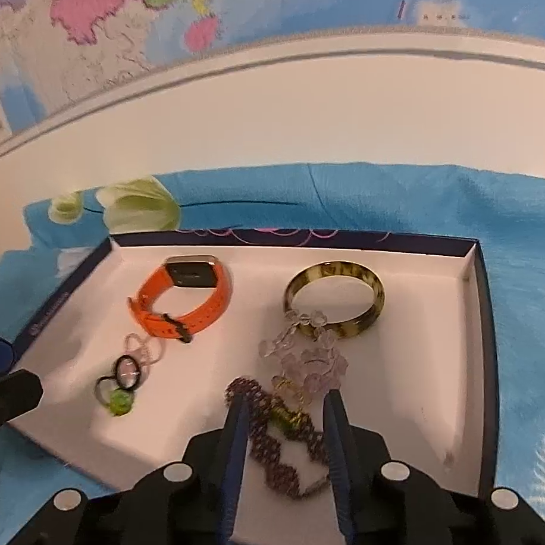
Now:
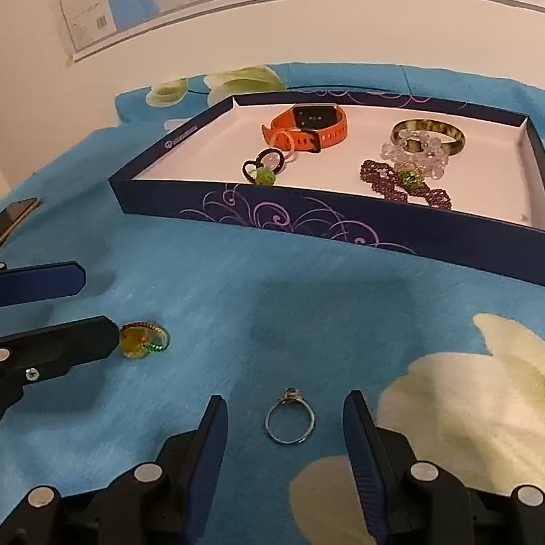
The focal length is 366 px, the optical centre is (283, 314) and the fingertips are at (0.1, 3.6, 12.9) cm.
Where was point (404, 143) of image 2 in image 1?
[295, 324]
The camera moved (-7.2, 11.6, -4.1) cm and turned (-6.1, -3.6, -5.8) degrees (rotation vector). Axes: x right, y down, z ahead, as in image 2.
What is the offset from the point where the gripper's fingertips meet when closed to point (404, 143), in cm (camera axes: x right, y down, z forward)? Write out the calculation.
Match in image 1: (295, 324)
Lens distortion: too large to triangulate
Depth ≈ 24.3 cm
Right of the camera ≈ 9.1 cm
Down from the camera ≈ -12.9 cm
Offset = (right, down, depth) - fingertips = (9.1, -12.9, 24.3) - (0.1, 3.6, 12.9) = (9.0, -16.5, 11.4) cm
Between the fingers? no
